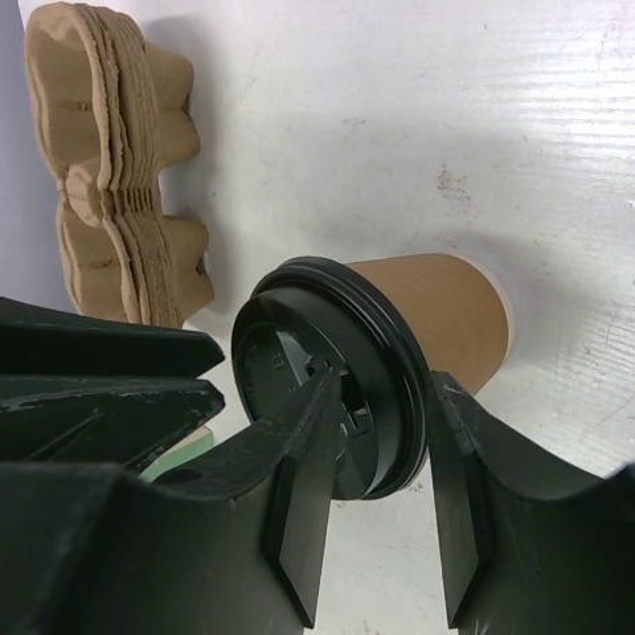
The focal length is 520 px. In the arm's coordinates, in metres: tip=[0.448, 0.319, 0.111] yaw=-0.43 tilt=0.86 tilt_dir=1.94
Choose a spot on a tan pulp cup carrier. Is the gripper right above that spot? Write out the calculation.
Tan pulp cup carrier: pixel (110, 91)
Where the gripper would land: (399, 372)
Offset right in the picture ≈ -0.220 m
Offset up in the picture ≈ 0.092 m
Picture right, in the arm's axes = (cos(yaw), sin(yaw)) = (cos(-0.43), sin(-0.43)) = (0.909, -0.417)
Picture up, in the arm's axes = (-sin(yaw), cos(yaw)) = (0.417, 0.909)
Move = offset right * picture right + offset up * picture up = -0.220 * (0.909, -0.417) + 0.092 * (0.417, 0.909) = (-0.162, 0.175) m
Goal = tip + move = (0.448, 0.319) + (-0.162, 0.175) = (0.286, 0.494) m
Distance to move = sqrt((-0.162)^2 + 0.175^2) = 0.238 m
Lined up (within 0.02 m)? 0.238 >= 0.02, so no
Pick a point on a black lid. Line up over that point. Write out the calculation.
Black lid: pixel (312, 310)
Where the gripper would land: (399, 372)
Offset right in the picture ≈ -0.028 m
Offset up in the picture ≈ 0.016 m
Picture right, in the arm's axes = (cos(yaw), sin(yaw)) = (cos(-0.43), sin(-0.43)) = (0.909, -0.417)
Picture up, in the arm's axes = (-sin(yaw), cos(yaw)) = (0.417, 0.909)
Move = offset right * picture right + offset up * picture up = -0.028 * (0.909, -0.417) + 0.016 * (0.417, 0.909) = (-0.019, 0.026) m
Goal = tip + move = (0.448, 0.319) + (-0.019, 0.026) = (0.429, 0.345) m
Distance to move = sqrt((-0.019)^2 + 0.026^2) = 0.032 m
Already lined up (within 0.02 m)? 0.032 >= 0.02, so no
